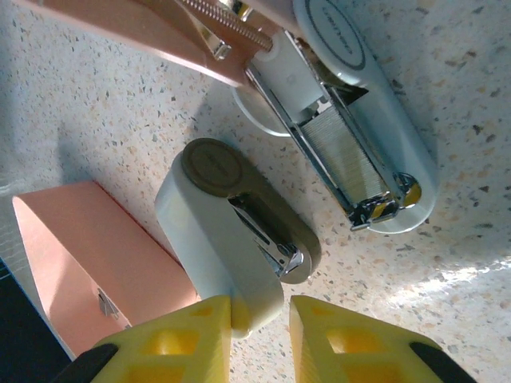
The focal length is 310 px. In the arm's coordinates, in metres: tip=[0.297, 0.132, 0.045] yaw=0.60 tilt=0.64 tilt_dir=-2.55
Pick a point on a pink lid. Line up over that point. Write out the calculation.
Pink lid: pixel (152, 32)
Spot straight below the gripper: (262, 309)
Error right in the image ≈ -0.020 m
Error up in the image ≈ 0.074 m
Image right, in the arm's axes = (cos(yaw), sin(yaw)) = (cos(0.60), sin(0.60)) = (0.825, 0.565)
Image up, in the arm's axes = (-sin(yaw), cos(yaw)) = (-0.565, 0.825)
Move = error right · image right + error up · image up = -0.020 · (0.825, 0.565) + 0.074 · (-0.565, 0.825) = (-0.058, 0.050) m
Goal = tip + move = (0.297, 0.132) + (-0.058, 0.050) = (0.239, 0.182) m
Distance to move = √((-0.058)² + 0.050²) = 0.077 m
Lined up before moving (within 0.02 m)? 0.077 ≥ 0.02, so no
